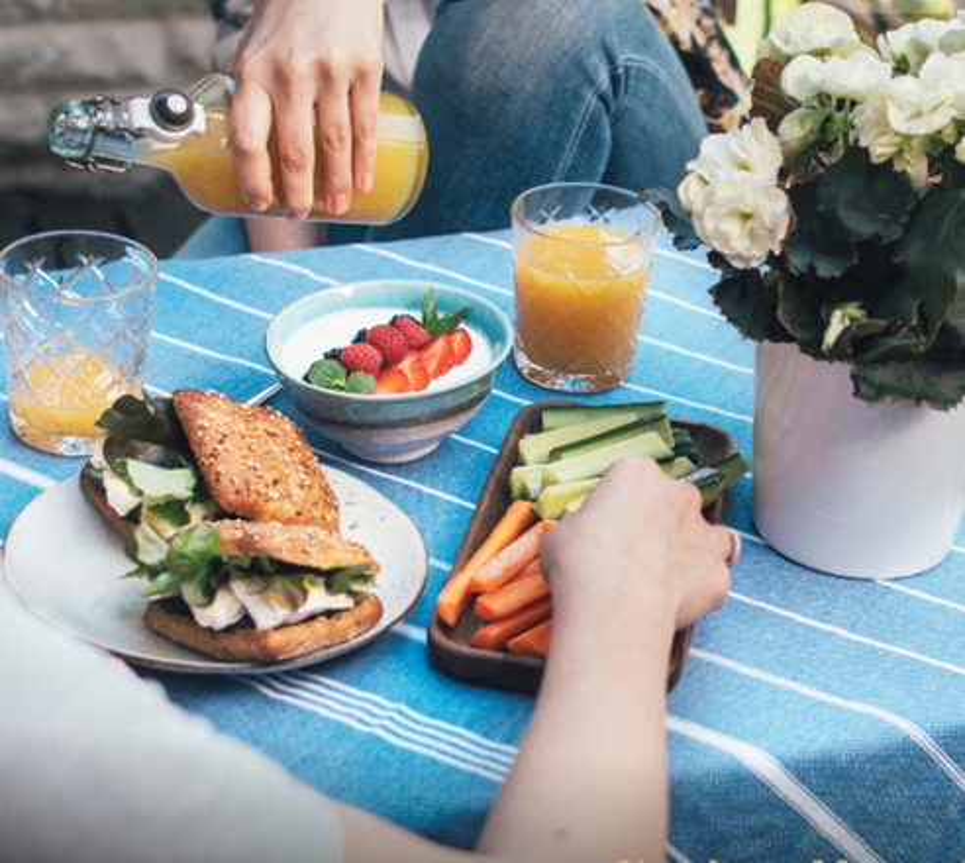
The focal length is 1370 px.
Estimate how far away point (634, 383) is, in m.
0.950
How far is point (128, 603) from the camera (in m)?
0.703
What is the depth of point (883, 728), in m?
0.672
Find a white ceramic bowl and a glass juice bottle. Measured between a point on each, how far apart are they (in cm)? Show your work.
White ceramic bowl: pixel (387, 412), depth ≈ 79.9 cm
Glass juice bottle: pixel (208, 150), depth ≈ 86.4 cm
Difference across the image ≈ 20.3 cm
Depth difference = 86.4 - 79.9 = 6.5 cm
Straight-line distance = √(difference across the image² + depth difference²) = √(20.3² + 6.5²) = 21.3 cm
